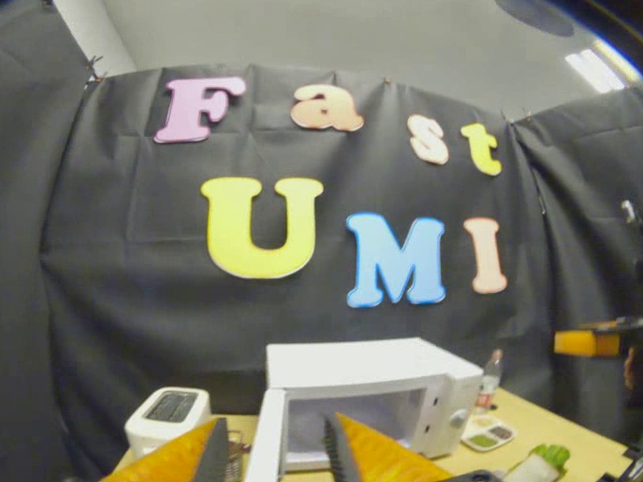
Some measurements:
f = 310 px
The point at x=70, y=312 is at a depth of 60.8 centimeters.
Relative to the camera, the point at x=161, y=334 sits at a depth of 68.0 centimeters.
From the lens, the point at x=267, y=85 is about 95.7 centimeters away.
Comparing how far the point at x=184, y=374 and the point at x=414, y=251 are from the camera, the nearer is the point at x=184, y=374.
